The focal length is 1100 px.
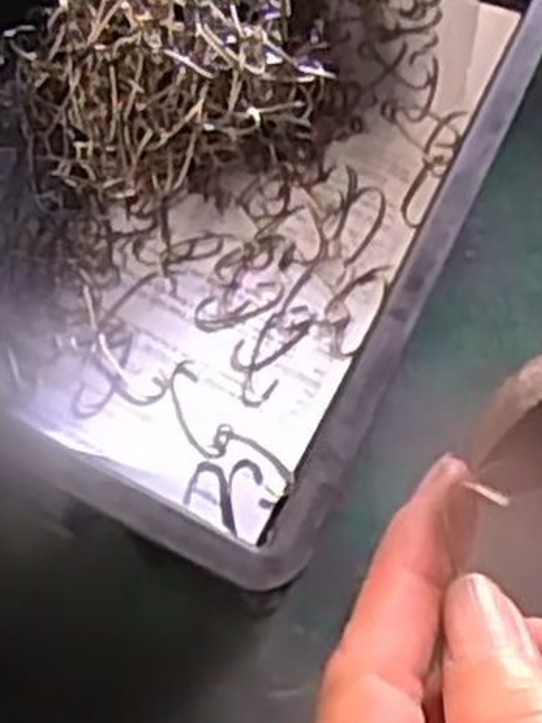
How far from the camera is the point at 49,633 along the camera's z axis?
42.8 cm

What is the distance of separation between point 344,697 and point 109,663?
25.5 centimetres

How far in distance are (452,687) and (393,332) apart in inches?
6.82

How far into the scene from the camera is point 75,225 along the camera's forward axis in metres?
0.48

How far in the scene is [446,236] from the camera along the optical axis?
1.210 feet

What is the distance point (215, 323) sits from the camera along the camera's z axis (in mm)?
475

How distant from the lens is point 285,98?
0.46 m

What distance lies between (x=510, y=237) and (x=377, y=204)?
6.1cm

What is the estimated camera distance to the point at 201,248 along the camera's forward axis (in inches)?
19.09

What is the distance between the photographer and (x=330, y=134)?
0.50 metres

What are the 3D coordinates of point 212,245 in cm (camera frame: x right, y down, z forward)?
(-2.6, -5.2, 48.5)

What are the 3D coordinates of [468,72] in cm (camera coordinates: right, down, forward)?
(9.3, -13.7, 51.0)

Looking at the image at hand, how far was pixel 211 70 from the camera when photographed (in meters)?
0.44

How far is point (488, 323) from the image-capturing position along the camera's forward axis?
0.48 m

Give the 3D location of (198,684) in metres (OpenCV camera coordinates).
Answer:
(-0.027, 0.118, 0.433)
